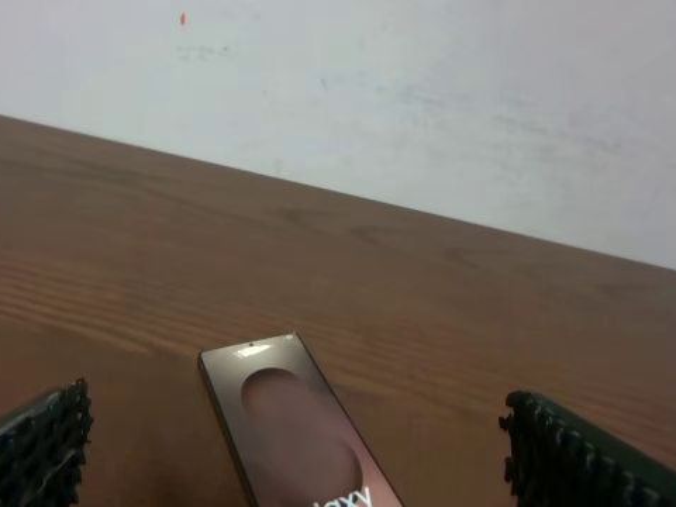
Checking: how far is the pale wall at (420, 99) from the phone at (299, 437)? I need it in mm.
434
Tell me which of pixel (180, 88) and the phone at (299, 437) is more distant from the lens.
pixel (180, 88)
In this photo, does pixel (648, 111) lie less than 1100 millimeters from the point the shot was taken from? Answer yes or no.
yes
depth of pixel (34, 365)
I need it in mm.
272
